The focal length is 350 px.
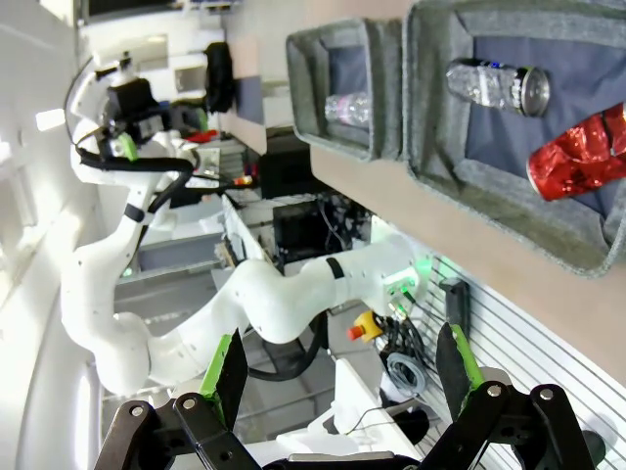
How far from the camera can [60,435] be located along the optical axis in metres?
1.902

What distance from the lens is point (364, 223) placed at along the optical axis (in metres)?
2.534

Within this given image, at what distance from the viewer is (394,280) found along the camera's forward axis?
78.3 centimetres

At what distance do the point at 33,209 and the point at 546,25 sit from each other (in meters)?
3.610

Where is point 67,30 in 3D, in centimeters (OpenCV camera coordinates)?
(-346.1, -299.6, 355.1)

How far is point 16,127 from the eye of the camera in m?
2.307

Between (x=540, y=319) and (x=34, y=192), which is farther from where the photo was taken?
(x=34, y=192)

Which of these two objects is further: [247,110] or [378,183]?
[247,110]

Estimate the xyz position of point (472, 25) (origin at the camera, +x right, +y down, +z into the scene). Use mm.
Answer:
(187, -254, 337)

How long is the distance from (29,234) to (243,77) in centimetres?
231.1

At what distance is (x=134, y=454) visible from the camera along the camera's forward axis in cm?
8.4

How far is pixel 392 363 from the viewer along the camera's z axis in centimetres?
88.6

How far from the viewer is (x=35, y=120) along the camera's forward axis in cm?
273.0

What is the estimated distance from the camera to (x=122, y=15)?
3.413 metres

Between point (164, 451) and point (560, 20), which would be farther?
point (560, 20)

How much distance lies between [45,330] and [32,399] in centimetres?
70.9

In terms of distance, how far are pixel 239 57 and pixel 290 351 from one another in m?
2.028

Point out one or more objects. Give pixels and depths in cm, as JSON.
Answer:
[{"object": "bottle", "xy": [348, 105], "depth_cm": 56.2}]
